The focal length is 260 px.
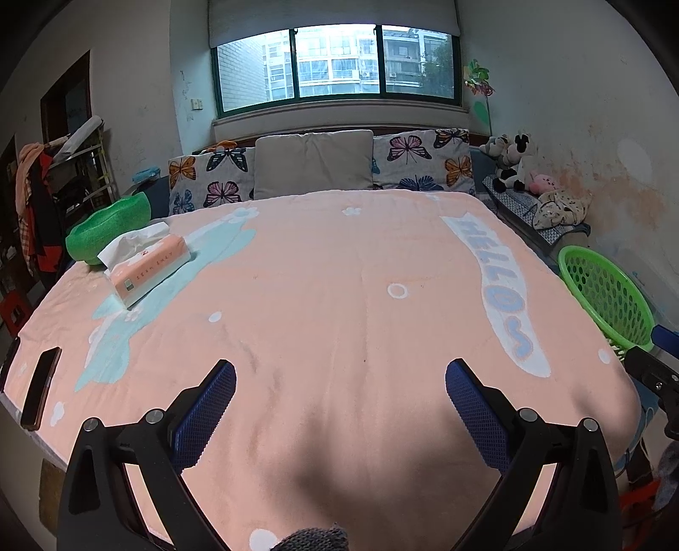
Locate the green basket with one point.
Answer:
(607, 297)

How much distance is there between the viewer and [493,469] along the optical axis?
13.7 cm

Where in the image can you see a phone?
[40,388]

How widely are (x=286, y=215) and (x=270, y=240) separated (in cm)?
10.9

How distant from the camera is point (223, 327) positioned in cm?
28.1

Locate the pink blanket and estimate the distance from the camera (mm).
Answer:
(340,297), 312 mm

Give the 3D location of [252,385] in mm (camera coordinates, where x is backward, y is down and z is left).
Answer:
(-218, 89, 78)

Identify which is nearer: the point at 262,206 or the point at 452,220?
the point at 452,220

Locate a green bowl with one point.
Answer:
[108, 231]

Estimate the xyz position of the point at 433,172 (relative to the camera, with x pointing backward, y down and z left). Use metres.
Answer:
(-1.133, -0.571, -0.465)

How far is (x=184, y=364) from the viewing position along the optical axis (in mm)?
238

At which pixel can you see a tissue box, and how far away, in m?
(149, 267), 0.344 m

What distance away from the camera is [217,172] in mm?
1109

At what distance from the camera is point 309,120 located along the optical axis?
5.526 ft

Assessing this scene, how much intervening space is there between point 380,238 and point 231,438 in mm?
360

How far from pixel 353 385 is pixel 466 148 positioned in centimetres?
138.3

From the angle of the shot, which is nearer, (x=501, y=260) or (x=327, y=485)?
(x=327, y=485)

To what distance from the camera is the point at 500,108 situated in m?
1.11

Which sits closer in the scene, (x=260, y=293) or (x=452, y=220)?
(x=260, y=293)

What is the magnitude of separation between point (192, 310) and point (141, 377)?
11.8cm

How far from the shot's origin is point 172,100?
1.04m

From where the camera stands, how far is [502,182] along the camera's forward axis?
3.707 feet
